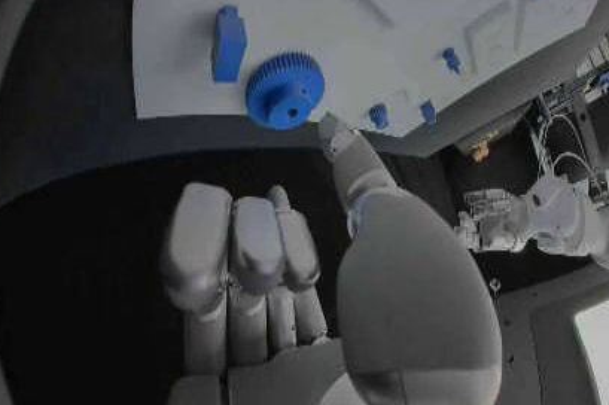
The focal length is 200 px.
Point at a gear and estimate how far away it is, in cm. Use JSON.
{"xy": [286, 91], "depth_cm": 12.3}
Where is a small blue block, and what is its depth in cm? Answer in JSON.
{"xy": [228, 43], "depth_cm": 6.5}
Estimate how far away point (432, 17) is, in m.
0.111
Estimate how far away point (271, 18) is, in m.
0.086
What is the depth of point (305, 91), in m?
0.133
